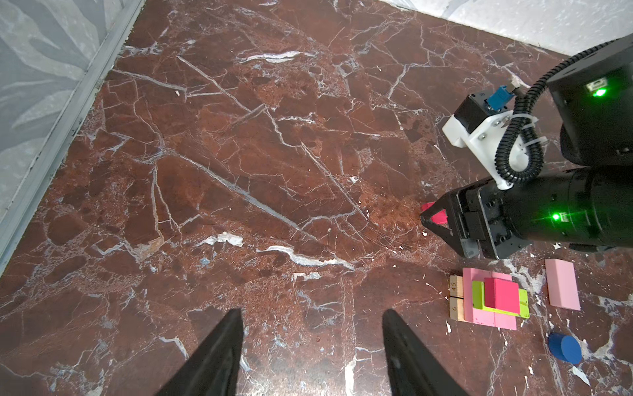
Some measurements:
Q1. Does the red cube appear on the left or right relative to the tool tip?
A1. Right

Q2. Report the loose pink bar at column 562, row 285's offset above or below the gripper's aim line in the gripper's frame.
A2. 0.153 m down

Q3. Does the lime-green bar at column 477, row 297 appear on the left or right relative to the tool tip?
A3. Right

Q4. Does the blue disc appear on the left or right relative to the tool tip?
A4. Right

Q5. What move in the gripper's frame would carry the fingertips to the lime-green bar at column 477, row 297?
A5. 0.196 m right, 0.130 m down and 0.123 m forward

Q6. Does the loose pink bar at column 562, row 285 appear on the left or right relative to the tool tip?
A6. Right

